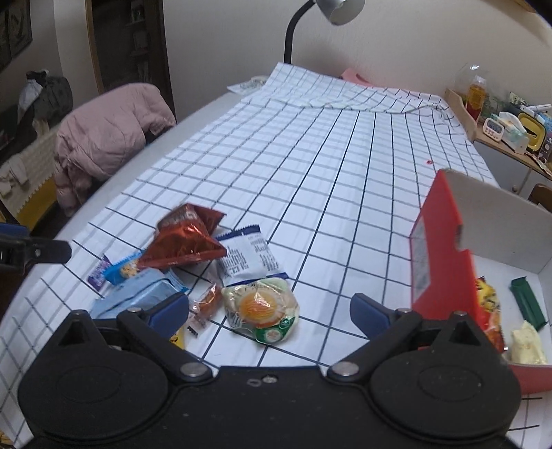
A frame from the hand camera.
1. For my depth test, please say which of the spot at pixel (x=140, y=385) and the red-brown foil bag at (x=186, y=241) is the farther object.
red-brown foil bag at (x=186, y=241)
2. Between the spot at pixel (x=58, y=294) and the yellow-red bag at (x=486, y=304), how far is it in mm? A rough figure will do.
470
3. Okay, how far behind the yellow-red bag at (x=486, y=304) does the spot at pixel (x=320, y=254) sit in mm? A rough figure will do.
122
